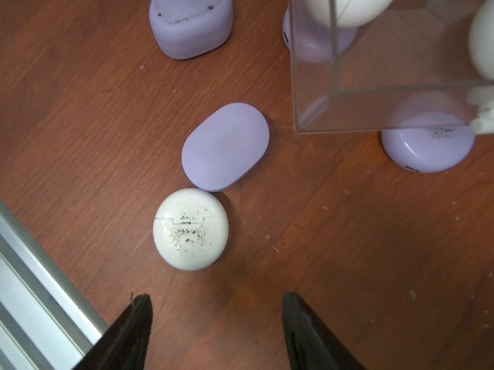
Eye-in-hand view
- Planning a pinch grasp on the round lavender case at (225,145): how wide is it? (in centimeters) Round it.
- about 4 cm
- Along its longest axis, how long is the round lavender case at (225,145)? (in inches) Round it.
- about 2 in
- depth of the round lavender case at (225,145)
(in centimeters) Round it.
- about 13 cm
